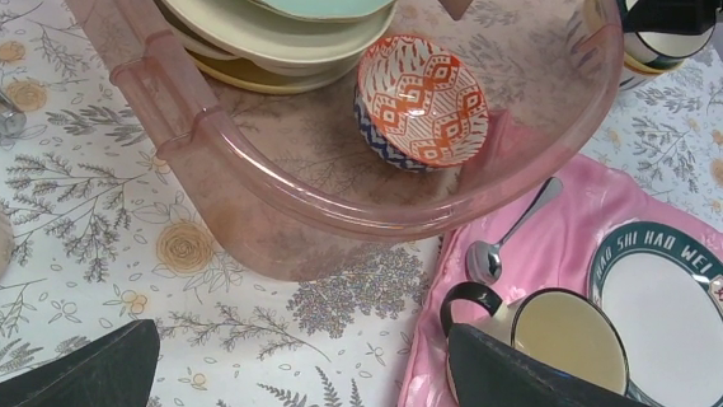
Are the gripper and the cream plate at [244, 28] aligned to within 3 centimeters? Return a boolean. false
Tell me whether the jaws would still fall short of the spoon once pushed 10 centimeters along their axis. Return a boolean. true
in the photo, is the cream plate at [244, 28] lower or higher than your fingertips The cream plate at [244, 28] is higher in the photo.
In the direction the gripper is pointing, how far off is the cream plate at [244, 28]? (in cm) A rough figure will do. 28 centimeters forward.
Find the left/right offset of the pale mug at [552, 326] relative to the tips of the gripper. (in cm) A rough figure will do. I'd say 16 centimeters to the right.
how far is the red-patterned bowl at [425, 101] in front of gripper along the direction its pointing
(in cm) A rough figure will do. 31 centimeters ahead.
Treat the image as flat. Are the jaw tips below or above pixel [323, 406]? The jaw tips appear above pixel [323, 406] in the image.
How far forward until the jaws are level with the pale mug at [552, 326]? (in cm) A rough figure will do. About 10 centimeters.
